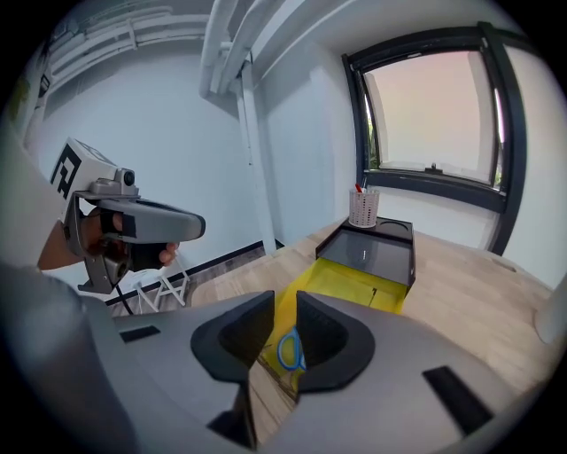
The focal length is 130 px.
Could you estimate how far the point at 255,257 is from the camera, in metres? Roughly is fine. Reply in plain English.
It's roughly 1.71 meters from the lens.
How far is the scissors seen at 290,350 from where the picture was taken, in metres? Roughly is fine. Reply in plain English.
0.17 meters from the camera.
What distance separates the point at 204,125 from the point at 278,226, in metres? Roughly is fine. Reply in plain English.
About 1.42 meters apart.
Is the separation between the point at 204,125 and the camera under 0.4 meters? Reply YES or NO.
NO
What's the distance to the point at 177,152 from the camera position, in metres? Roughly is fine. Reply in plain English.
I'd say 1.04 meters.
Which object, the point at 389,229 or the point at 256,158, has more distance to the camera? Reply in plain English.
That would be the point at 256,158.
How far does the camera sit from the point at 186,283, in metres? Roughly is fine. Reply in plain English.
Roughly 1.33 meters from the viewpoint.
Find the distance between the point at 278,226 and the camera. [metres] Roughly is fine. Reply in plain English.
The depth is 1.61 meters.
